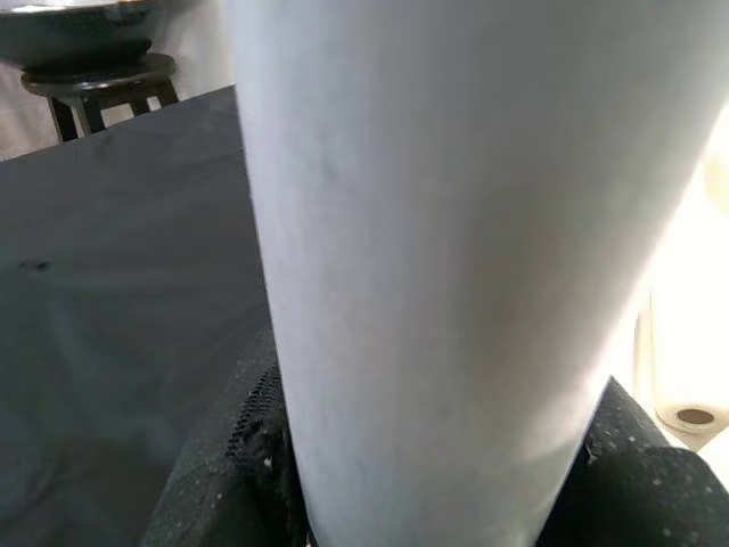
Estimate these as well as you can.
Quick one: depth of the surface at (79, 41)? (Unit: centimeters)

83.1cm

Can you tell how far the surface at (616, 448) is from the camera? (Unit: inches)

2.3in

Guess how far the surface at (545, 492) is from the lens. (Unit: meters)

0.059m

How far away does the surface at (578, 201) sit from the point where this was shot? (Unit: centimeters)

4.4cm

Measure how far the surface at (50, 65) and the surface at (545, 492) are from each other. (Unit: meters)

1.078m

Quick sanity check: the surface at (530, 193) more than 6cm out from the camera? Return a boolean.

false

